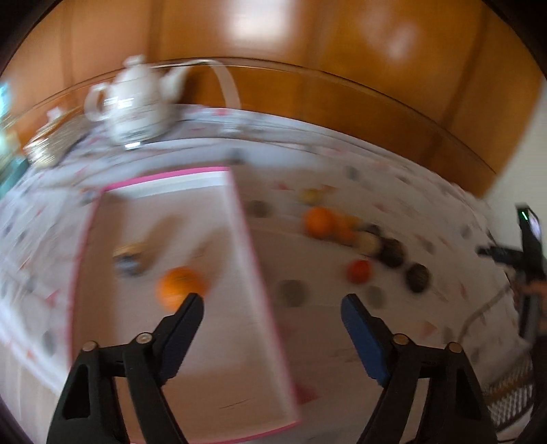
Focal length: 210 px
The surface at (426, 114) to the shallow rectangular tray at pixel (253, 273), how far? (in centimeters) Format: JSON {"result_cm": 56.0}
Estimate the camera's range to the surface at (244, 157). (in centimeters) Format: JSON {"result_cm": 32.8}
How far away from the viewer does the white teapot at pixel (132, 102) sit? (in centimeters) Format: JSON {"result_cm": 26.3}
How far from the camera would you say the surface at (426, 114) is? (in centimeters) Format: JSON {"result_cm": 35.4}
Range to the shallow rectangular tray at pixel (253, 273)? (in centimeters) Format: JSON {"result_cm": 18.7}
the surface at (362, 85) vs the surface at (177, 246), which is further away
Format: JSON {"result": "surface at (362, 85)"}
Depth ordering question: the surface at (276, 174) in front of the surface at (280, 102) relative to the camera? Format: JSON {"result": true}
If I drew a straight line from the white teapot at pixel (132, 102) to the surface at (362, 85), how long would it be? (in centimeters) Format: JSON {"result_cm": 47.9}
